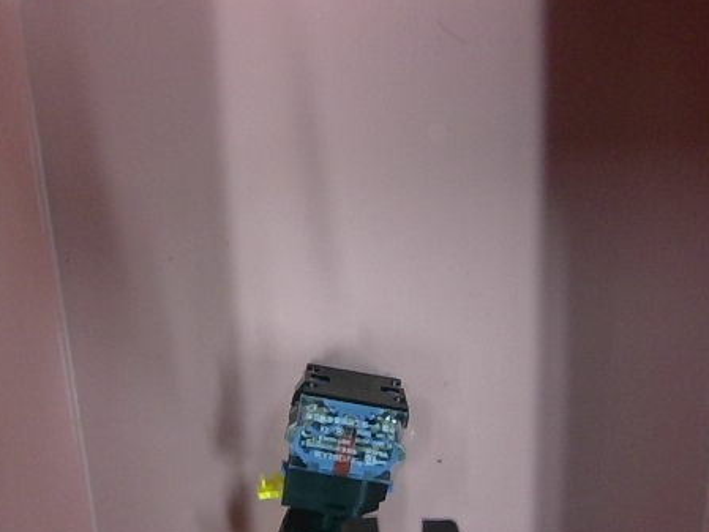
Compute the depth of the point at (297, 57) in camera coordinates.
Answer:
Around 219 millimetres.
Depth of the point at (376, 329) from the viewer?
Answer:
Around 237 millimetres.
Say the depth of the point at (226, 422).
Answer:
Around 243 millimetres.
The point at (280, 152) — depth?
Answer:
Around 225 millimetres.
